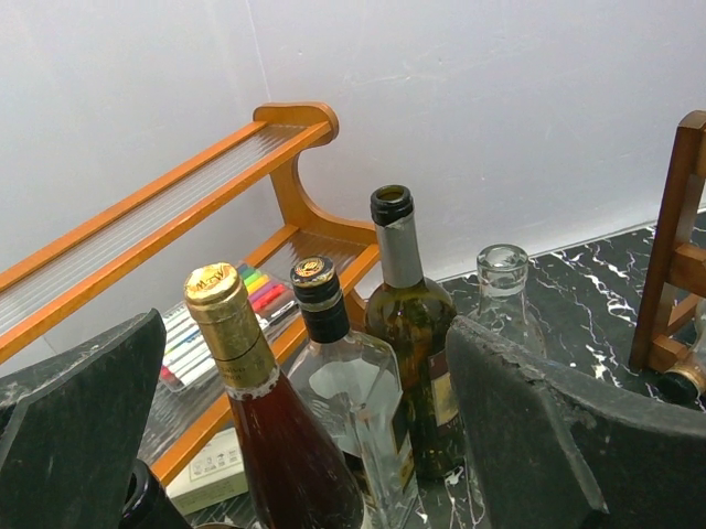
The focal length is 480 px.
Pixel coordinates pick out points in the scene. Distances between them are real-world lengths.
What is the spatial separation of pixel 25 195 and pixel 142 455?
0.38 metres

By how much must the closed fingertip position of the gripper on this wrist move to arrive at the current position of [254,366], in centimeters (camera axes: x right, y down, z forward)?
(-3.4, 3.3, 9.2)

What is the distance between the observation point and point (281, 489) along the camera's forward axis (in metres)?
0.28

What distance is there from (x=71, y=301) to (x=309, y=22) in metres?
0.39

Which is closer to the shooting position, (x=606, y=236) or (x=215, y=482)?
(x=215, y=482)

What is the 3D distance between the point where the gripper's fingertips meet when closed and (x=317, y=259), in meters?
0.15

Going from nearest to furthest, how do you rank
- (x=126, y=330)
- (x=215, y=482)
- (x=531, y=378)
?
(x=531, y=378), (x=126, y=330), (x=215, y=482)

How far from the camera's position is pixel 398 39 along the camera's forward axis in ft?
1.80

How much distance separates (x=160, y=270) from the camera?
63.6 centimetres

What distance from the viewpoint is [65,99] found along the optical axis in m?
0.50

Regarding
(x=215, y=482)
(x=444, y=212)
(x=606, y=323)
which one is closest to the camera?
(x=215, y=482)

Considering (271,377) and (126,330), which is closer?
(126,330)

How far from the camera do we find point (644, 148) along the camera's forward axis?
682 mm

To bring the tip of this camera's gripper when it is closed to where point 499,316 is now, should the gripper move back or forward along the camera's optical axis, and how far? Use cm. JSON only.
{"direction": "forward", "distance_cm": 16.0}

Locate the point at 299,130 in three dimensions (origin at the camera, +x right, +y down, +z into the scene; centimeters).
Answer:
(-5.4, -13.4, 47.4)

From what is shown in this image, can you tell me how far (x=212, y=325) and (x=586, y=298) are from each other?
537mm

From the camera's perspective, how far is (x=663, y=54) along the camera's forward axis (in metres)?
0.62

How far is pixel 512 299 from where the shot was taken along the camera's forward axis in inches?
12.16

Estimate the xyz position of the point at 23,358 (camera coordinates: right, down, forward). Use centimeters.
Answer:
(-45.0, 12.9, 60.8)

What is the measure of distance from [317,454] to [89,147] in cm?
45.6

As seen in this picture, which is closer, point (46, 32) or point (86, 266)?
point (86, 266)

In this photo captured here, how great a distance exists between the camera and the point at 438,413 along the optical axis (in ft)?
1.30

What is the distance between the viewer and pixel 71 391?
0.287 ft

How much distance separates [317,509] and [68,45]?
511 mm

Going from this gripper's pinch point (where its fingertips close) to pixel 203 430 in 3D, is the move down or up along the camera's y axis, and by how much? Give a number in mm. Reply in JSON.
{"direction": "down", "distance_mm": 108}

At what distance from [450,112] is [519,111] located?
0.09 meters

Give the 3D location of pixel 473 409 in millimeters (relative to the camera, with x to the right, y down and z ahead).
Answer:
(31, 38, 128)
